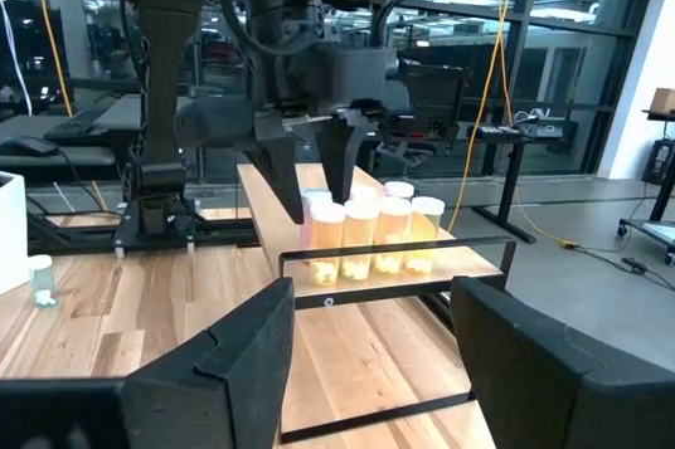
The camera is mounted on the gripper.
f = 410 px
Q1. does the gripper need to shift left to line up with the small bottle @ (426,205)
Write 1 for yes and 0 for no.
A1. 0

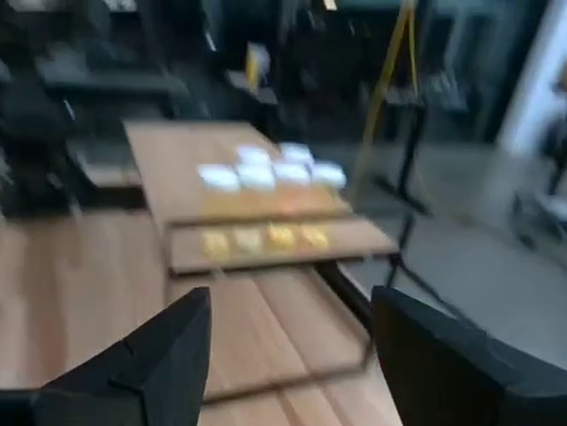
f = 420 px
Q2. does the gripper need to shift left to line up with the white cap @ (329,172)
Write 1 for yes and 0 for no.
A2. 0

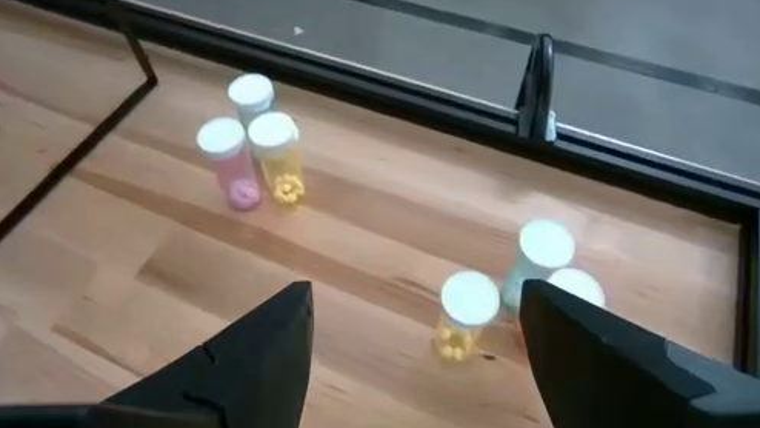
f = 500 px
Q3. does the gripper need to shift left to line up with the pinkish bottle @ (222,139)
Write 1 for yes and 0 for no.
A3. 1

